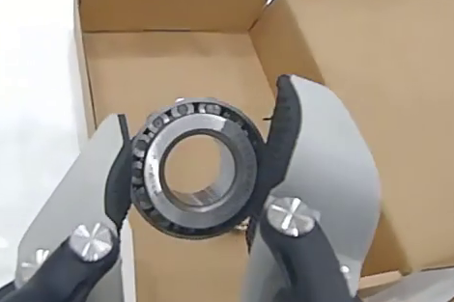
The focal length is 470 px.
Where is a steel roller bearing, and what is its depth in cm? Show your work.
Position in the image: (217, 208)
Edges: (197, 98), (197, 237)
Span in the image = 237 − 98 = 139 px
Real span ≈ 3.7 cm
Distance = focal length × real span / span in the image = 470 × 3.7 / 139 = 12.5 cm
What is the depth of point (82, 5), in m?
0.459
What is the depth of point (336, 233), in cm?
9.1
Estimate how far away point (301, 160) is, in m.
0.096
